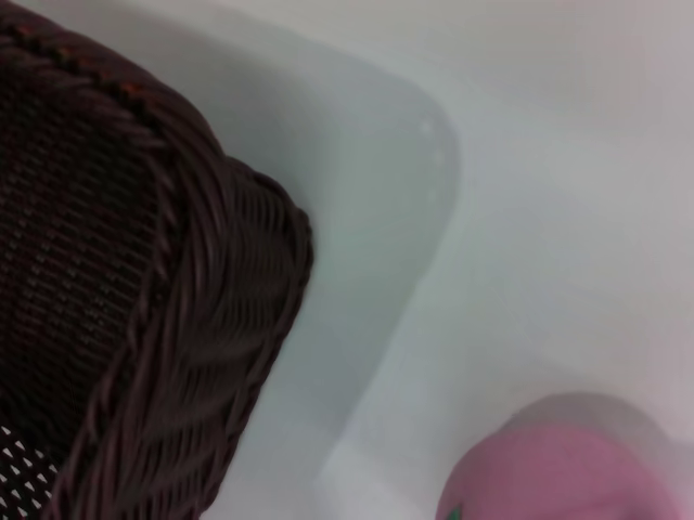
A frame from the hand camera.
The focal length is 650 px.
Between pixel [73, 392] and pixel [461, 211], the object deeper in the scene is pixel [73, 392].
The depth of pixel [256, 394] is 0.249 meters.
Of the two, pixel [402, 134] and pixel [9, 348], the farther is pixel [9, 348].
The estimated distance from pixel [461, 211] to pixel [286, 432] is 0.108 meters.
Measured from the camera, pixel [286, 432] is 0.256 meters away.
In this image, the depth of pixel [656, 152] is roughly 0.211 meters.
